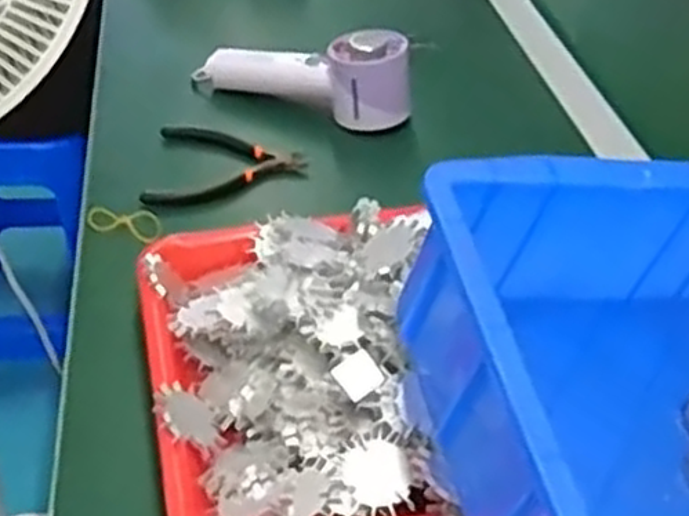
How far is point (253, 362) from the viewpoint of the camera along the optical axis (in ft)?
1.703

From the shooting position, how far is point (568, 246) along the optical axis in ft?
1.522

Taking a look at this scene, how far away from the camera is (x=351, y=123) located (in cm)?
76.5

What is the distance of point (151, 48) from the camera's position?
881mm

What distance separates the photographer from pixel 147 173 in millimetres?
761

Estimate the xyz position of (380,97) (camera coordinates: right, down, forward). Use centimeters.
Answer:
(2.8, -12.9, 75.4)

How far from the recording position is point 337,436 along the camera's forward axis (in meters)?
0.484

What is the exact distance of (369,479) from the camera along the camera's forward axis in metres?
0.457

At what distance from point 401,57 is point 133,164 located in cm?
23.4

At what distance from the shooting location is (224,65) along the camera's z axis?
0.802 metres

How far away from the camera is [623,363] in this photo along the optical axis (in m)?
0.471

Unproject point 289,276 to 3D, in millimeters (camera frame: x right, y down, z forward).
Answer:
(-32, 11, 525)

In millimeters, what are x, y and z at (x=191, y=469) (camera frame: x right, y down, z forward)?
(-78, 108, 465)
